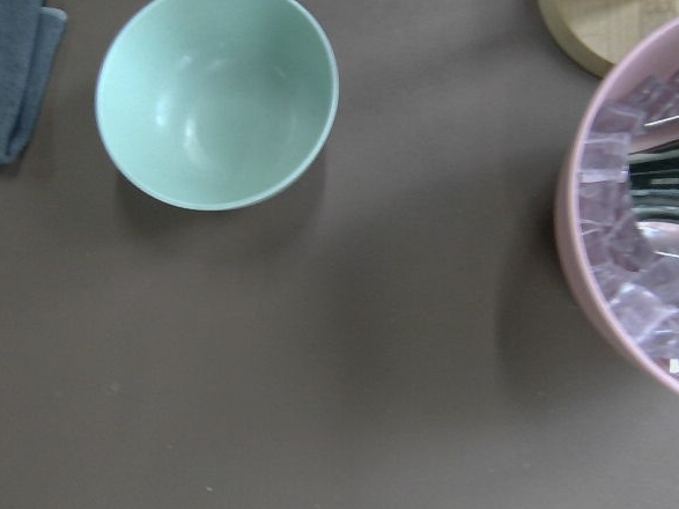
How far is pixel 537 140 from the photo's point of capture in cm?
33.4

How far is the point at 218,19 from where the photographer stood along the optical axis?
31.0cm

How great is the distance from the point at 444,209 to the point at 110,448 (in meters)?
0.250

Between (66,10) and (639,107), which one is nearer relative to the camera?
(639,107)

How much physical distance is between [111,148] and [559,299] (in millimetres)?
271

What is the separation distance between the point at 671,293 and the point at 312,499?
224 millimetres

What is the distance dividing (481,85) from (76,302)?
29.2cm

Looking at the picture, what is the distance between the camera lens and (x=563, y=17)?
332 millimetres

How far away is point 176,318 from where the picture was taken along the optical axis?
333mm

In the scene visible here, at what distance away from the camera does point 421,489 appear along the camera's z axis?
31.4 centimetres

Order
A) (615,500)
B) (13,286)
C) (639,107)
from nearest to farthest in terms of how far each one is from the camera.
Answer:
(639,107) → (615,500) → (13,286)

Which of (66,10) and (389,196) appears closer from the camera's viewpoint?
(389,196)

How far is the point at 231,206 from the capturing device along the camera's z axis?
28.3 centimetres

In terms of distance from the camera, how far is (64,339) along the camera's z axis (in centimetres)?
33.5

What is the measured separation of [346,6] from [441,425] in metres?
0.273

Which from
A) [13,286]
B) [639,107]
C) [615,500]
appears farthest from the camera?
[13,286]

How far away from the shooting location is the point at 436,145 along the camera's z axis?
337 millimetres

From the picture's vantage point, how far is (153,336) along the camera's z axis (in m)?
0.332

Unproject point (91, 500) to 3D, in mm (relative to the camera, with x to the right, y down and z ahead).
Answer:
(-148, 147, 323)

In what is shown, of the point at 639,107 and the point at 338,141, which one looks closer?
the point at 639,107

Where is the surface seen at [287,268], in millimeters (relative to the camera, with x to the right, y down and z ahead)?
(-32, 9, 333)

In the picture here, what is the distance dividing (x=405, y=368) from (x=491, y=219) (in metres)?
0.105

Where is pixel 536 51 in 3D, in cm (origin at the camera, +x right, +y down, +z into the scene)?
(12.6, -13.1, 34.1)
